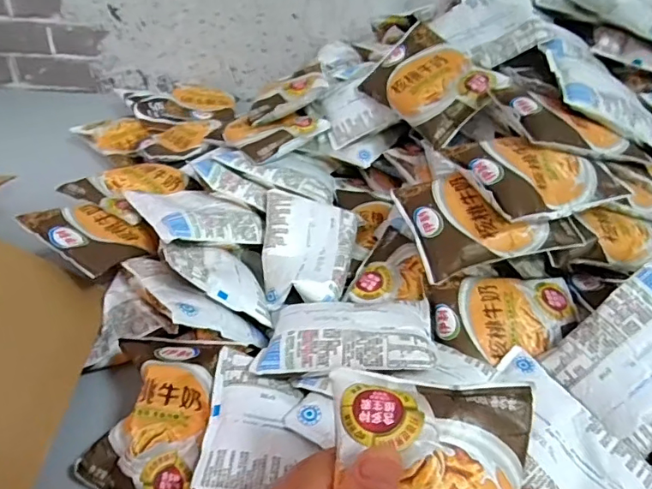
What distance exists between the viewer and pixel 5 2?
707 millimetres

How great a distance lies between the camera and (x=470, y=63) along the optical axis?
50.8cm

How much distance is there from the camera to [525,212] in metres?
0.381

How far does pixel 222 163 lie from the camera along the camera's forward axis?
50.1 centimetres

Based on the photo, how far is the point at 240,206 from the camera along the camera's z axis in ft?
1.608

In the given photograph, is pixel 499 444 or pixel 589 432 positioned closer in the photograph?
pixel 499 444

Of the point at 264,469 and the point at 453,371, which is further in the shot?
the point at 453,371

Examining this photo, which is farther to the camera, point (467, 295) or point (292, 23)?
point (292, 23)

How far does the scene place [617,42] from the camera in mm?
522

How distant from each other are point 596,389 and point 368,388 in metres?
0.216

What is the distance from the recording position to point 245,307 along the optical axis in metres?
0.395

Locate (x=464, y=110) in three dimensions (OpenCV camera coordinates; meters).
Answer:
(0.132, -0.127, 0.492)

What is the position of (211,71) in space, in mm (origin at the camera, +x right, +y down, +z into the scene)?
(-173, -260, 785)

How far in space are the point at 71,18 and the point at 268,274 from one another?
1.739 ft

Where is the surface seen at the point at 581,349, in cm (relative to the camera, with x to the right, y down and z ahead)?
(19.1, 7.9, 37.8)

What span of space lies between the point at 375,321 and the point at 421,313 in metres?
0.050

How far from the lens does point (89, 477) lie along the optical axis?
0.340 m

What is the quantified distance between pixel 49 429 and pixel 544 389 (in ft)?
1.116

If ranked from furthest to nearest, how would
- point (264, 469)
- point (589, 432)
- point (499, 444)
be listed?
point (589, 432), point (264, 469), point (499, 444)

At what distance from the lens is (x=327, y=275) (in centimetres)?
43.6

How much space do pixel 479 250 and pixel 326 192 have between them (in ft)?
0.562

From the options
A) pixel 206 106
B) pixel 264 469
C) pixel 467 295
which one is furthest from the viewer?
pixel 206 106

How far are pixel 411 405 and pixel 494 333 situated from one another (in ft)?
0.624
